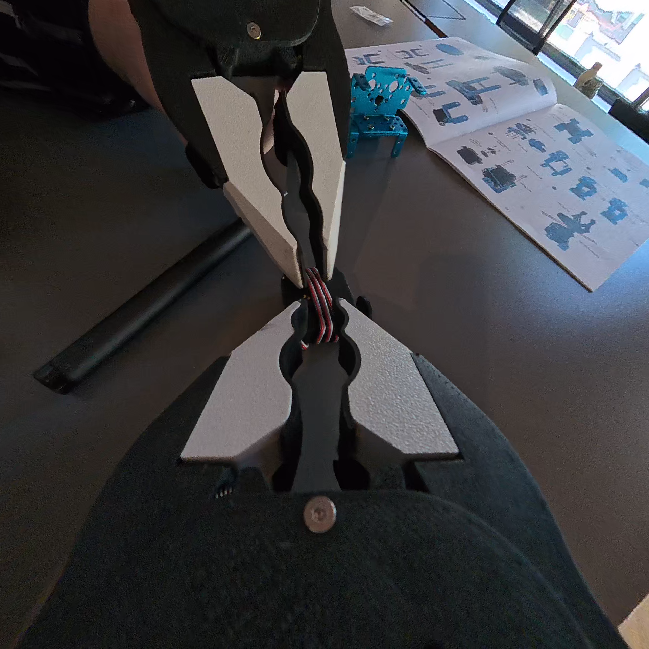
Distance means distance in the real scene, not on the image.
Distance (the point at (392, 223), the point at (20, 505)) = 27.4 cm
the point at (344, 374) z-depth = 16.6 cm
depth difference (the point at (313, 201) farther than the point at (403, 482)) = 8.7 cm
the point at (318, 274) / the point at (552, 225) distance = 25.8 cm
